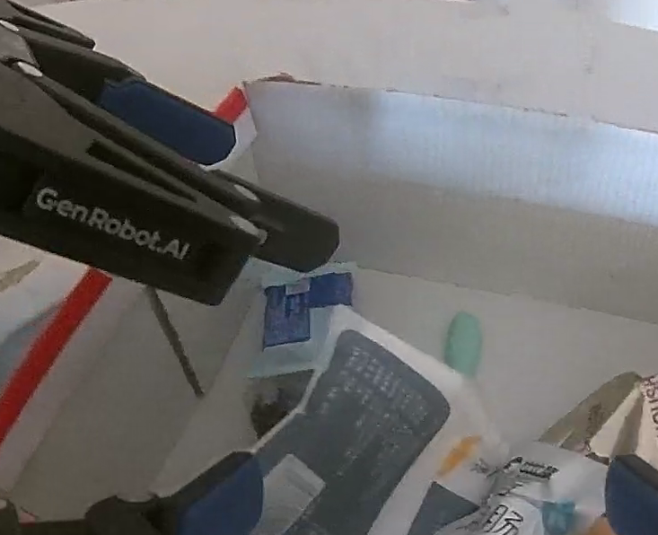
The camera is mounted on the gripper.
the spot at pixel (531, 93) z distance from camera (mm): 470
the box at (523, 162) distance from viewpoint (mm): 279
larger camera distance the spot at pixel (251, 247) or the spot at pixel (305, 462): spot at pixel (305, 462)
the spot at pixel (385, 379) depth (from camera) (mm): 220
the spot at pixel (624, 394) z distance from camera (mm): 246
